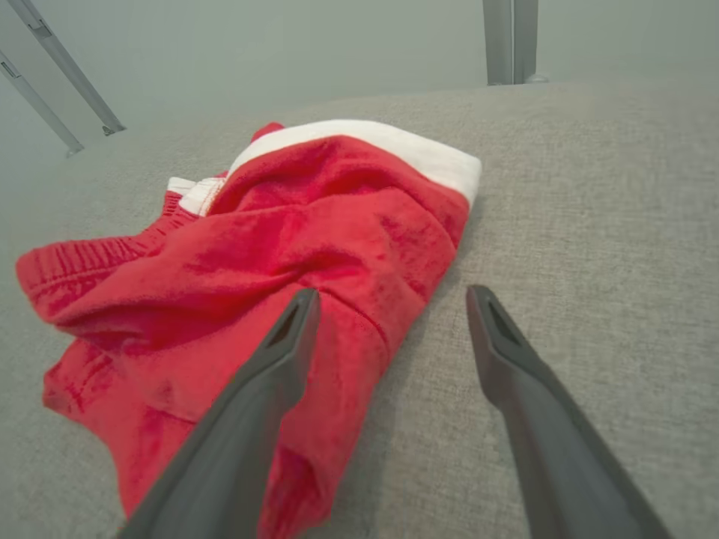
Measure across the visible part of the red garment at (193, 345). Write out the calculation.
True size ≈ 14.9 cm
Opposite edges: (120, 494), (301, 126)
Apparent size = √((301 - 120)² + (494 - 126)²) = 410 px
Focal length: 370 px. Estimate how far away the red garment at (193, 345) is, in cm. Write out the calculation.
Depth = focal length × true size / apparent size = 370 × 14.9 / 410 = 13.4 cm
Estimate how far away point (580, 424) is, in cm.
6.7
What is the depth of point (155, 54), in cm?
75.9
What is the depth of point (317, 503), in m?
0.098
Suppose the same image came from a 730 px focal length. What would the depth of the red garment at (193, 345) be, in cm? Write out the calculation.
Depth = focal length × true size / apparent size = 730 × 14.9 / 410 = 26.5 cm
